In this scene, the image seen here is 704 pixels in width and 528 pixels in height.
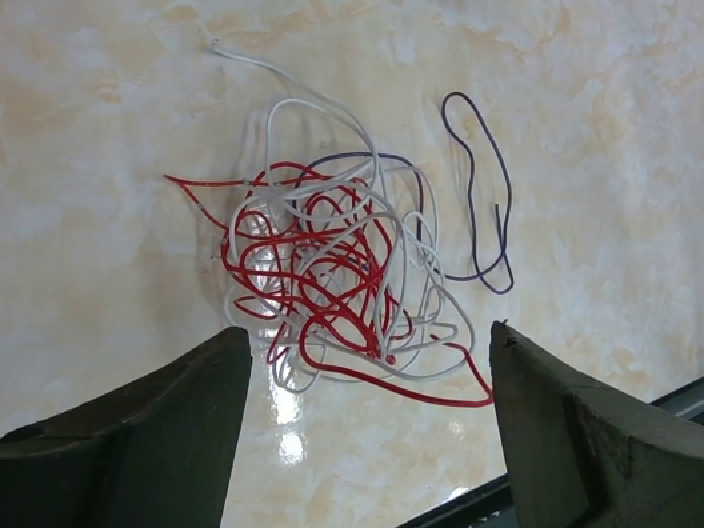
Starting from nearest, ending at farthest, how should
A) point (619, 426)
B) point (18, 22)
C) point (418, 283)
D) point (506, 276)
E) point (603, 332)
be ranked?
1. point (619, 426)
2. point (18, 22)
3. point (418, 283)
4. point (506, 276)
5. point (603, 332)

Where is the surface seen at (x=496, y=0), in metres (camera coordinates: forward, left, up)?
(0.300, -0.084, 0.153)

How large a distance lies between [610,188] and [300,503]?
0.946 ft

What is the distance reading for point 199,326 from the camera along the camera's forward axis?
215 millimetres

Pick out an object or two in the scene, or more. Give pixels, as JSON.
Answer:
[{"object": "dark blue-black cable", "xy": [490, 218]}]

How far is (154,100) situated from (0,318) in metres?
0.096

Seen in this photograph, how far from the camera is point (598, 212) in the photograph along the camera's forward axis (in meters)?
0.354

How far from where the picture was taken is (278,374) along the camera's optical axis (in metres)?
0.233

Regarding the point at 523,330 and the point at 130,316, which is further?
the point at 523,330

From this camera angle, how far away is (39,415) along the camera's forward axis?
186 mm

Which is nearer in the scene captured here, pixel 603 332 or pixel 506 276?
pixel 506 276

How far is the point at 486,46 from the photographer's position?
0.296 m

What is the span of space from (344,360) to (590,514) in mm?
177

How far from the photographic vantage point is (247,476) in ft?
0.741

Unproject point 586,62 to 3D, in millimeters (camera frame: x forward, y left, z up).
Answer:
(344, -156, 135)

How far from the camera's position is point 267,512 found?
23.1 centimetres

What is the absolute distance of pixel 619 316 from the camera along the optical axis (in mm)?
368

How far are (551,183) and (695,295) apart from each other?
205 mm
